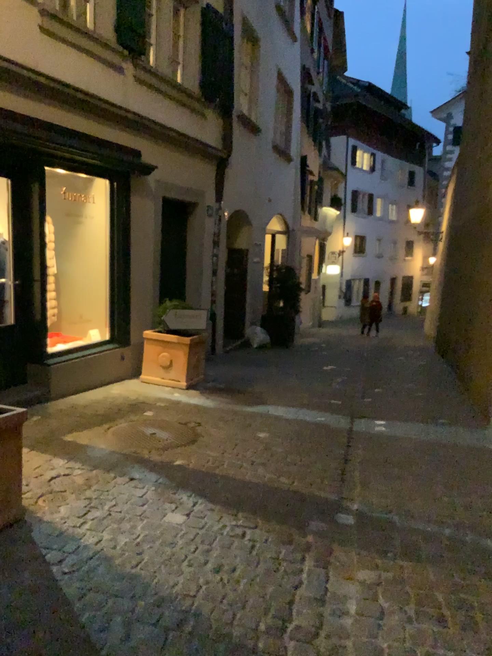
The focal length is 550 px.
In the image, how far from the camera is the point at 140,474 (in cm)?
337

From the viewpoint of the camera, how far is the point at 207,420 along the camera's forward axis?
463 centimetres

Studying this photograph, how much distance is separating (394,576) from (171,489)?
1.34 m

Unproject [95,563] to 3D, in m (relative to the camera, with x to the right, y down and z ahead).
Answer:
(-0.64, 1.04, 2.34)

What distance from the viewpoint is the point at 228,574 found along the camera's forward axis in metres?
2.37

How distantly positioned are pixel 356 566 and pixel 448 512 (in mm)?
880

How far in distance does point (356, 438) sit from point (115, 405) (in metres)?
2.10

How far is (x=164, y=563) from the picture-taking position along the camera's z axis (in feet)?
7.86

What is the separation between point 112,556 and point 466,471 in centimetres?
249

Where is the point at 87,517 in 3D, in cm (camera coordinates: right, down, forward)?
(-79, 98, 274)

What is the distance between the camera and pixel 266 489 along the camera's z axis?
129 inches

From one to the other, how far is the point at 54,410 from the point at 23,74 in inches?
106

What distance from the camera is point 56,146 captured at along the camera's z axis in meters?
4.64

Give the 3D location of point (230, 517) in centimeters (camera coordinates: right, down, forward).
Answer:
(-8, 104, 290)

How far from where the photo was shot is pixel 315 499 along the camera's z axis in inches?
125

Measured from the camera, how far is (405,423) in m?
4.89

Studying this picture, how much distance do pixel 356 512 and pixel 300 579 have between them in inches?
31.2

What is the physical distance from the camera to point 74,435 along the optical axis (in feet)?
13.0
